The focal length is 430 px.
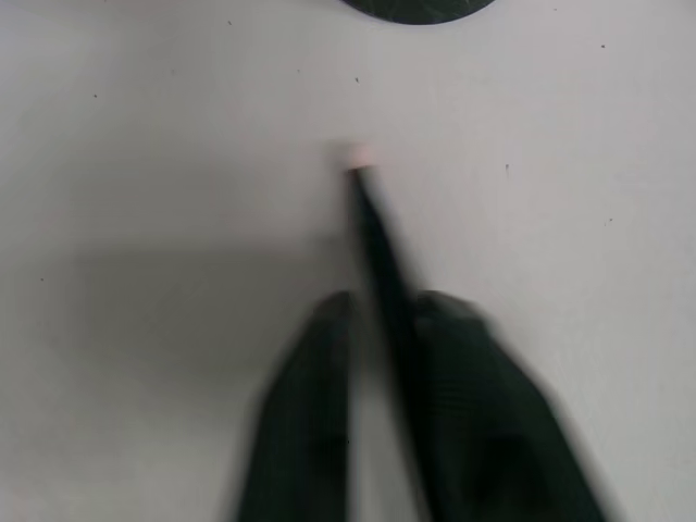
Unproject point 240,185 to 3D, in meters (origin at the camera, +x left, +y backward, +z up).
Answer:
(0.026, -0.103, 0.018)

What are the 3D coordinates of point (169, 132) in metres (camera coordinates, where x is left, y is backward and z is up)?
(0.044, -0.103, 0.032)

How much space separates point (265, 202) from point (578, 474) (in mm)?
81

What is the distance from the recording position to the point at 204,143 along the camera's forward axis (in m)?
0.10

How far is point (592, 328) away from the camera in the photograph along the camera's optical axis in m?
0.11

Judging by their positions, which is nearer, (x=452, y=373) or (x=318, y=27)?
(x=452, y=373)

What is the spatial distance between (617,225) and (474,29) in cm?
6.4

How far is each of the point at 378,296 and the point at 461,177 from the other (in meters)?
0.04

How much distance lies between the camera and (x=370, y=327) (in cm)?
9.0

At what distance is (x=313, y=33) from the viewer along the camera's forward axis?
109 millimetres

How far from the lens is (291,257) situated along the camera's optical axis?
0.10m

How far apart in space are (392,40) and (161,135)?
6.4 centimetres

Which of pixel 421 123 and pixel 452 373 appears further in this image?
pixel 421 123

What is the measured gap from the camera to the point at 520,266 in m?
0.11

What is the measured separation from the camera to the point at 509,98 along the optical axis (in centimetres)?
11.2

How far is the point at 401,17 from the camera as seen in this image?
11.2cm

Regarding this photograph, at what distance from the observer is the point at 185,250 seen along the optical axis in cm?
9.9

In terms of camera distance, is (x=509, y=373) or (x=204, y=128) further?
(x=204, y=128)

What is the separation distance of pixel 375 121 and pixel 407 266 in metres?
0.04

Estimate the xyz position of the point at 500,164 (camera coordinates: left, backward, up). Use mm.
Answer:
(-39, -109, 25)

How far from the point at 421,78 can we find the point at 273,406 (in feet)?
0.29
